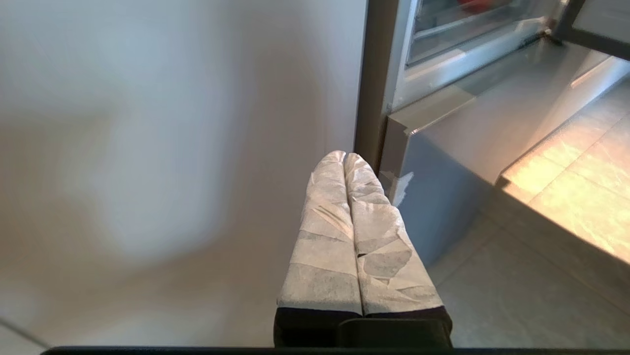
Q: Compute the depth of the surface at 388,46 in camera coordinates.
A: 0.48m
B: 0.15m
C: 0.22m
D: 0.32m
A: A
Q: Is the surface at 497,124 less than 1m from the camera?
A: No
B: Yes
A: B
Q: I'm wondering how far the surface at 181,248 is from the surface at 434,61.
A: 0.27m
B: 0.14m
C: 0.52m
A: C
Q: What's the 3D distance the surface at 194,284 to the surface at 388,46?
A: 2.36m
B: 0.22m
C: 1.07m
D: 0.49m
A: D
Q: Tell me which of the surface at 181,248 and the surface at 194,284 sits nearer to the lens.
A: the surface at 181,248
B: the surface at 194,284
A: A
Q: So how far away from us is the surface at 86,194 in this picture?
A: 0.34m
B: 0.18m
A: A
